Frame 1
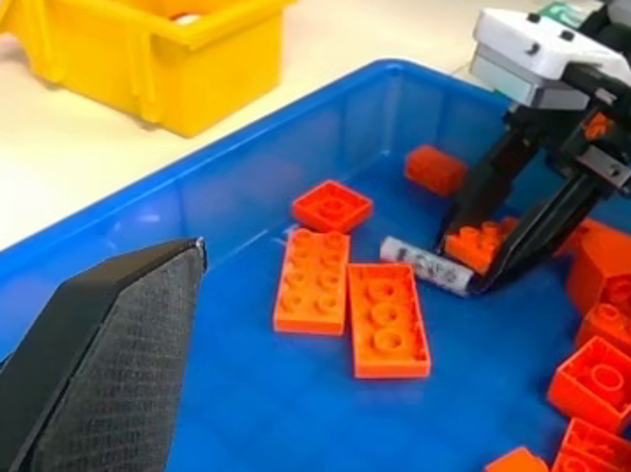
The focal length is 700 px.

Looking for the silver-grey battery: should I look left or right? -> right
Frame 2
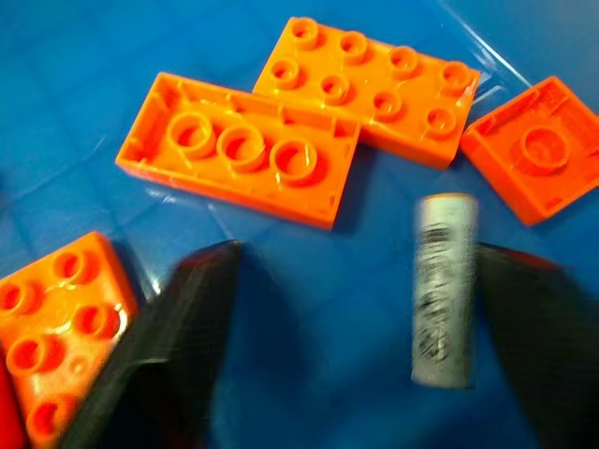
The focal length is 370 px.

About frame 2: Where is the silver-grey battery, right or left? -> right
